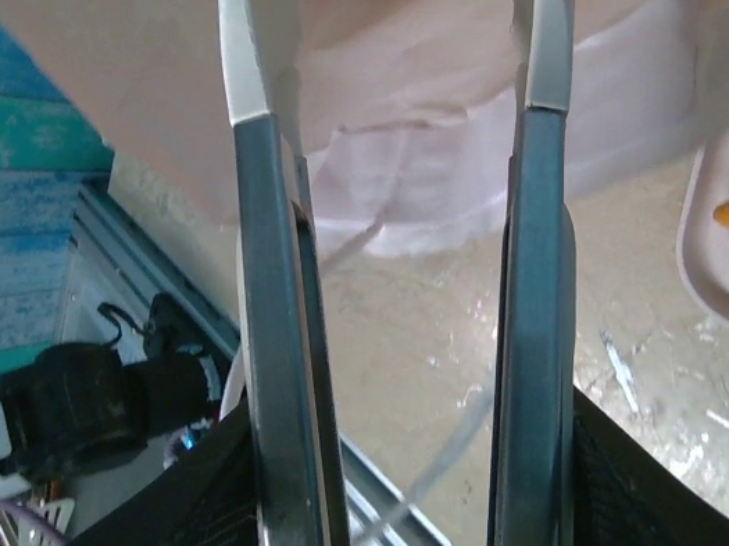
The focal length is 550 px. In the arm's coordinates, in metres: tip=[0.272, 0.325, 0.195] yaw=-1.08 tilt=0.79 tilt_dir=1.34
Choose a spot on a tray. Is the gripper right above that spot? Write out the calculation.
Tray: at (714, 284)
Going straight down, the gripper lands at: (415, 404)
Error right in the picture ≈ 0.018 m
Error up in the picture ≈ 0.005 m
Picture right, in the arm's axes = (cos(yaw), sin(yaw)) = (cos(-1.08), sin(-1.08)) = (0.471, -0.882)
Picture up, in the arm's axes = (-sin(yaw), cos(yaw)) = (0.882, 0.471)
Move = error right × picture right + error up × picture up = 0.018 × (0.471, -0.882) + 0.005 × (0.882, 0.471) = (0.013, -0.014) m
Target = tip + move = (0.272, 0.325) + (0.013, -0.014) = (0.285, 0.311) m
Distance to move = √(0.013² + (-0.014)²) = 0.019 m
Lined up (within 0.02 m)? 0.019 < 0.02, so yes
